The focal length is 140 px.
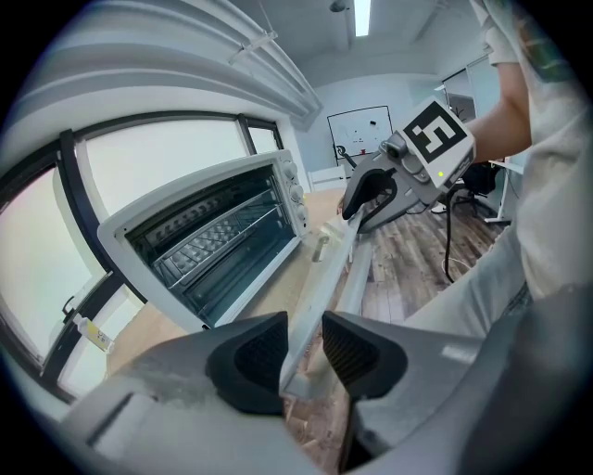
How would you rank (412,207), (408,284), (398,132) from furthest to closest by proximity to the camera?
(408,284)
(412,207)
(398,132)

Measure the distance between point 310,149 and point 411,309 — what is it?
309.8 centimetres

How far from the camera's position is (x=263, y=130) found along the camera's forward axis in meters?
1.753

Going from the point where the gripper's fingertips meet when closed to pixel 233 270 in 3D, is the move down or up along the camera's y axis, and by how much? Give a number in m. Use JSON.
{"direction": "down", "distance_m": 0.033}

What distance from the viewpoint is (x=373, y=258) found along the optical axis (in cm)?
126.4

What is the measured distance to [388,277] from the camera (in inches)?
40.65

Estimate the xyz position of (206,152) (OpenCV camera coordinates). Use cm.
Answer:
(-86.9, -83.6, 103.5)

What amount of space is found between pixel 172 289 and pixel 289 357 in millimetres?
212

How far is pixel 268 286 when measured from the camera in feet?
1.064

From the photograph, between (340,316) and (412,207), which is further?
(412,207)

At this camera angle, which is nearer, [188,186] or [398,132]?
[398,132]

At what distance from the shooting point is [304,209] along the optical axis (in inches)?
15.75

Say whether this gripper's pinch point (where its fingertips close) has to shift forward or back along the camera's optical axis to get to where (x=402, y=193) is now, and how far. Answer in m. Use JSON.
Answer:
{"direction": "forward", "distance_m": 0.038}

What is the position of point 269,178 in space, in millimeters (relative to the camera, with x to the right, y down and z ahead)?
(-77, -162, 336)

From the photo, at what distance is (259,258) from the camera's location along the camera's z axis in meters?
0.400

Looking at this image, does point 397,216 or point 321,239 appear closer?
point 397,216

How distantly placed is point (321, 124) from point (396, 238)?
2572 mm

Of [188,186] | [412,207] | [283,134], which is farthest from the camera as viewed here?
[283,134]

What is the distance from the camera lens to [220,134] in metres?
1.143

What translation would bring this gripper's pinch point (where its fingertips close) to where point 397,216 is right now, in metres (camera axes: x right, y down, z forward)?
(0.120, -0.086, 0.049)

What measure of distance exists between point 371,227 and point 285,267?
0.799 ft

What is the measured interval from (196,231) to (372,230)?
0.919ft

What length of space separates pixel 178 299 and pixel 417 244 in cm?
173.5

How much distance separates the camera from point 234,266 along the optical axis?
0.404m

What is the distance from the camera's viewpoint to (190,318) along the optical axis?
178 millimetres

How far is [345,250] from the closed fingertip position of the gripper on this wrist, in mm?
79

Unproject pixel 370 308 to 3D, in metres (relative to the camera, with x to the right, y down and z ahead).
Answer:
(0.516, 0.485, 0.896)
